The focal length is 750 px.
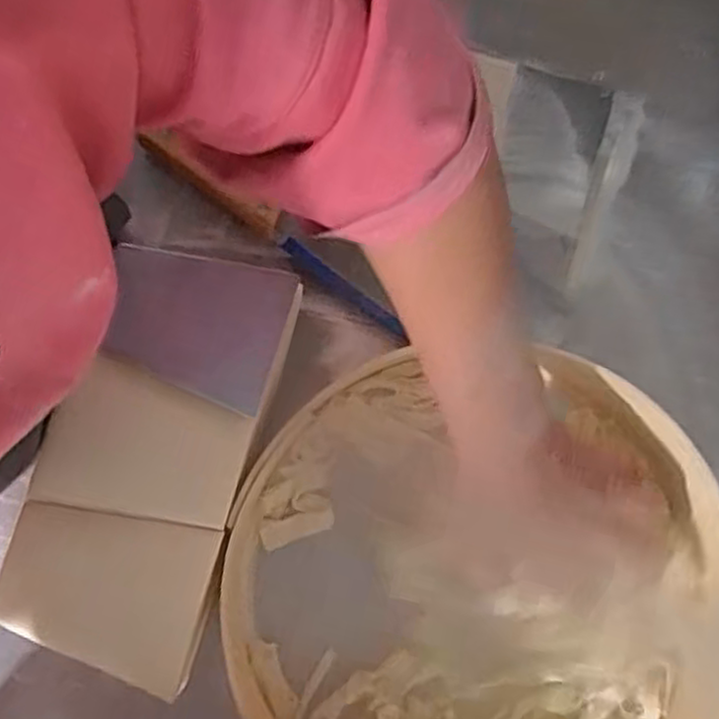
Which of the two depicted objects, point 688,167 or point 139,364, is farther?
point 688,167

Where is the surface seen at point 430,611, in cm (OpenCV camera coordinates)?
(4.4, 16.0, 47.8)

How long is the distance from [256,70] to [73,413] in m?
0.25

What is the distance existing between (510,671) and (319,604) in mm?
126

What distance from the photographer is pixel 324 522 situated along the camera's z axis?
487 mm

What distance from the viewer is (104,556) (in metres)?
0.40

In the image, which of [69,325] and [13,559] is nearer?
[69,325]

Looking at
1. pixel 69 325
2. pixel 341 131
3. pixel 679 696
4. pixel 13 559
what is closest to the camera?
pixel 69 325

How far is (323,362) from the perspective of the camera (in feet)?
1.72

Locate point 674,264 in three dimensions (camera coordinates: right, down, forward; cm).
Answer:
(23.9, -7.2, 57.3)

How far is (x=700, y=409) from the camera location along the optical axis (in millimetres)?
560

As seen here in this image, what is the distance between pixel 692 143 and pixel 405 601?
0.41 m

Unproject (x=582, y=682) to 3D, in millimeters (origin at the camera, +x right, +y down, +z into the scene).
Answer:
(139, 202, 476)

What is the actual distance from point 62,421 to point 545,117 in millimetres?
400

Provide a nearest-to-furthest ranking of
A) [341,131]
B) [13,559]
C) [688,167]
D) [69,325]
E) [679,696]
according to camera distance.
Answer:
[69,325], [341,131], [13,559], [679,696], [688,167]

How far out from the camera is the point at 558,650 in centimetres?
47.3

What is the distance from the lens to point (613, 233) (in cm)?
56.4

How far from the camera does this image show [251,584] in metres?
0.48

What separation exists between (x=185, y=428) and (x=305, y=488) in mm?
105

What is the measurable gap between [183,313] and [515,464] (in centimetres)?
20.0

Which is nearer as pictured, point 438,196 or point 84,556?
point 438,196

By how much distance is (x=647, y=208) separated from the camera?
572 millimetres

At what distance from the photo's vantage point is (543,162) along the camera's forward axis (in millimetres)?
553
